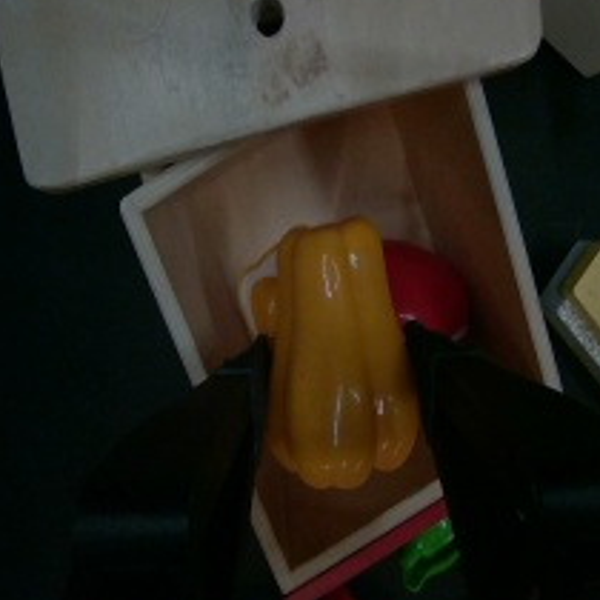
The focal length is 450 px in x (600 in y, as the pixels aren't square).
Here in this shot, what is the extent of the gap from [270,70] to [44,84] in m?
0.06

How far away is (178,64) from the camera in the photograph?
0.403ft

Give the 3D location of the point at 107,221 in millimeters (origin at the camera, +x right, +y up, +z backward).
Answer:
(-97, 30, -229)

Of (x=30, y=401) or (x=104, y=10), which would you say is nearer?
(x=104, y=10)

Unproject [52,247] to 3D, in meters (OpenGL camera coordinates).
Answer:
(-0.125, 0.020, -0.229)

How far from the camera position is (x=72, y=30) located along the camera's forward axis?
12.1 cm

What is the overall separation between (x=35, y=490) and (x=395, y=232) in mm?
214

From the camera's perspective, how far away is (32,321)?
233mm

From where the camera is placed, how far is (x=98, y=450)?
0.786 feet

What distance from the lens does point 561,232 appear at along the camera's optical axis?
9.04 inches

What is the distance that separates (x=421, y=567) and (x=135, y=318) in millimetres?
176

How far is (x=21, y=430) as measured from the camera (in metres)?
0.24

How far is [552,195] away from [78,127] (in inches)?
8.67

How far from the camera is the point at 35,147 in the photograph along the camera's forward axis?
124 mm

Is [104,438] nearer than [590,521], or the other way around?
[590,521]

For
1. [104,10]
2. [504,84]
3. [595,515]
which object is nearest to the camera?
[595,515]

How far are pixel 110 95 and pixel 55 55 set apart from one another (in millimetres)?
16

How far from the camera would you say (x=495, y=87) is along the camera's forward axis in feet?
0.73

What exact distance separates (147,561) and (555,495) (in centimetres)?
6.5

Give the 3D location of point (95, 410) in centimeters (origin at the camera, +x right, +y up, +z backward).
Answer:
(-10.6, -4.3, -23.8)

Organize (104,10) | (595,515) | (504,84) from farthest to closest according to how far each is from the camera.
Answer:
(504,84) → (104,10) → (595,515)

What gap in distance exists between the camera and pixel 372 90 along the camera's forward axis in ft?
0.41

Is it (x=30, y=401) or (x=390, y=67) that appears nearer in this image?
(x=390, y=67)
